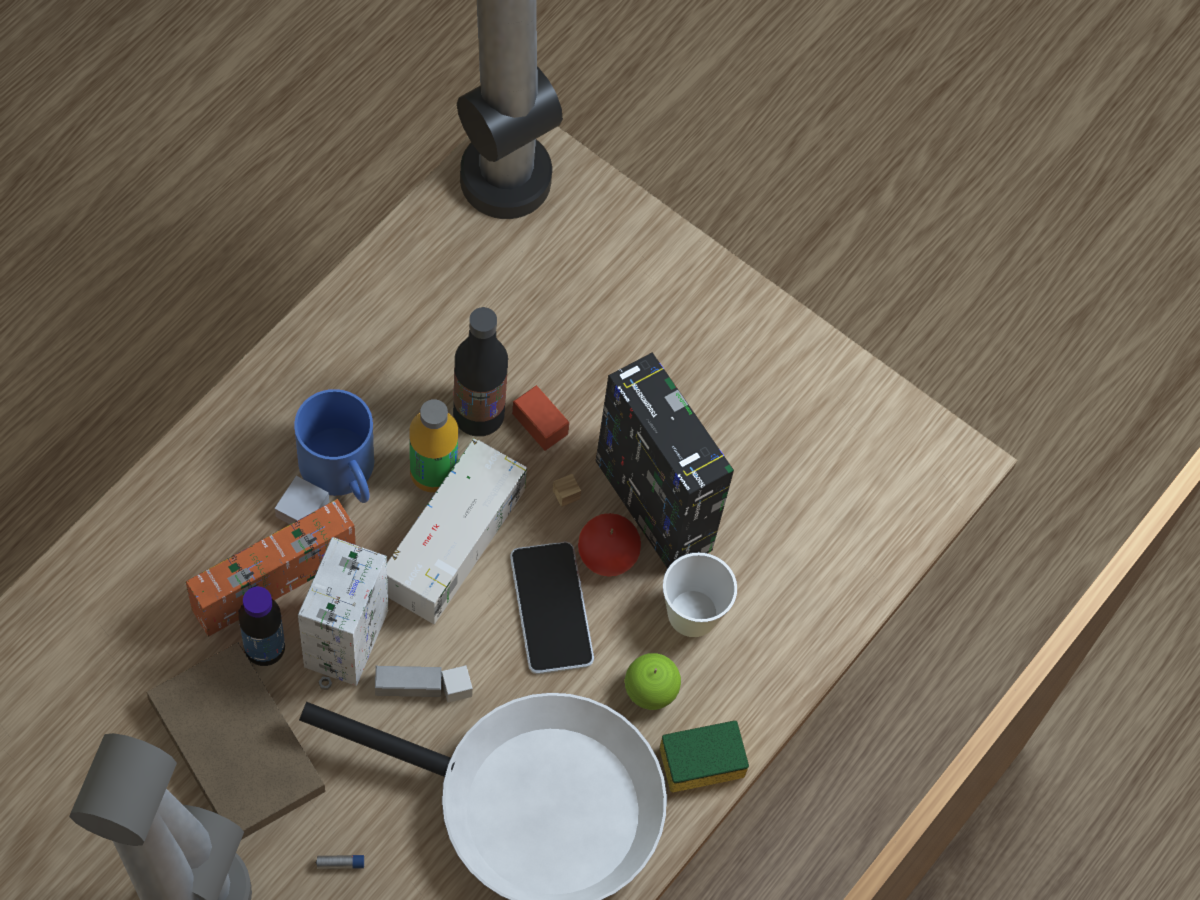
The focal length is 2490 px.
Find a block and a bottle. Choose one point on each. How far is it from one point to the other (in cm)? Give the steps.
Block: at (300, 500), depth ≈ 281.7 cm
Bottle: at (432, 445), depth ≈ 275.4 cm
Gap in the image plane ≈ 16.5 cm
Depth gap = 281.7 - 275.4 = 6.3 cm
Straight-line distance = √(gap in the image plane² + depth gap²) = √(16.5² + 6.3²) = 17.7 cm
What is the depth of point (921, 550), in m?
2.866
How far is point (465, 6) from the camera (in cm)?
400.7
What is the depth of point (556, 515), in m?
2.856
